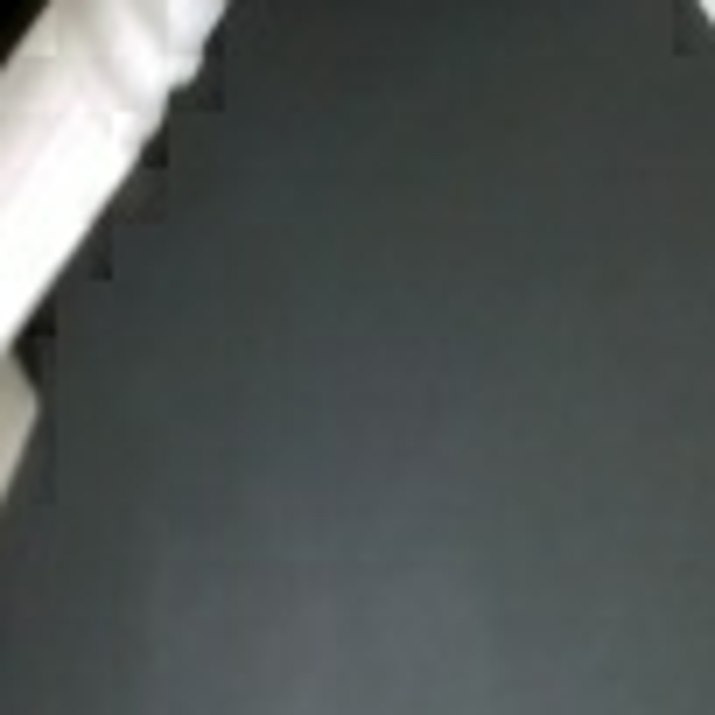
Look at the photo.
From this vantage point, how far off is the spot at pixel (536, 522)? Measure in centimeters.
About 16.4 centimeters.
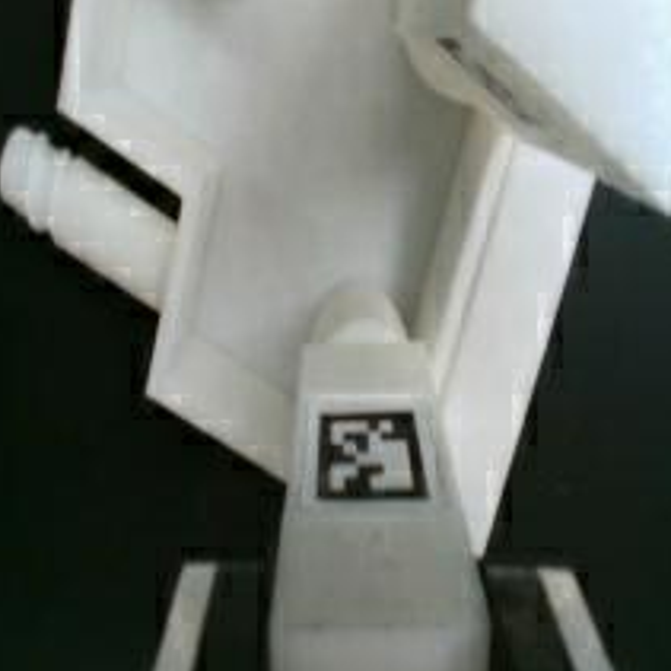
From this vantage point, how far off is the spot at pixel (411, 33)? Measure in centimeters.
About 11.3 centimeters.
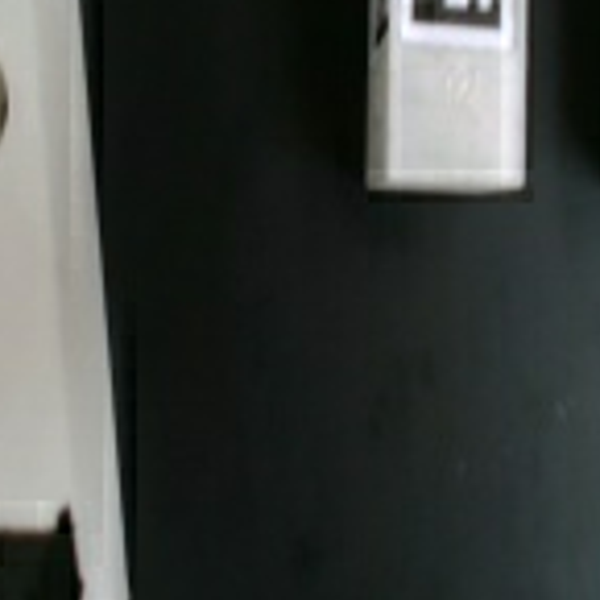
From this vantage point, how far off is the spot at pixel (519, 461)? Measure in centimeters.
About 17.4 centimeters.
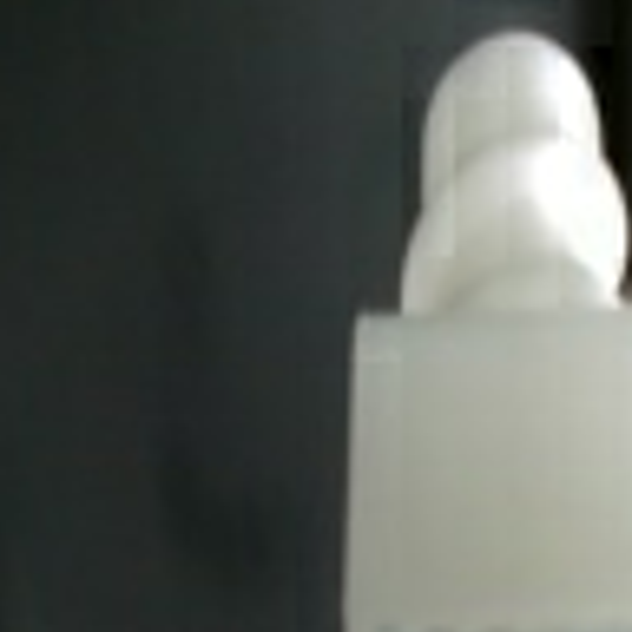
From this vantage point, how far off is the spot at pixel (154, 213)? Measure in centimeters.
About 18.4 centimeters.
